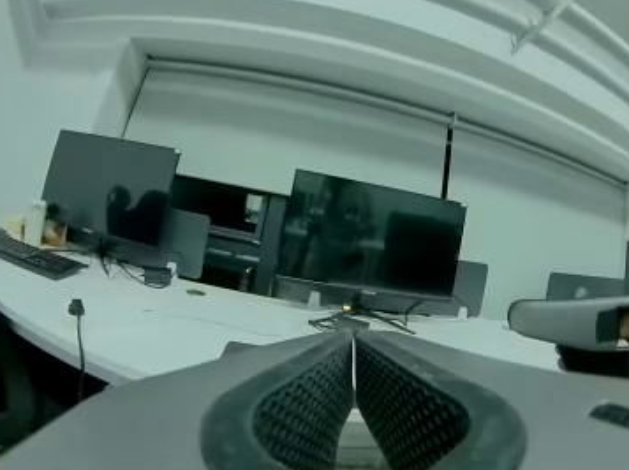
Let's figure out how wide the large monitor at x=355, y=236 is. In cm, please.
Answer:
That'd be about 34.9 cm.
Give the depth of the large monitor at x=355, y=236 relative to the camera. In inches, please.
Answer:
Roughly 32.9 in.
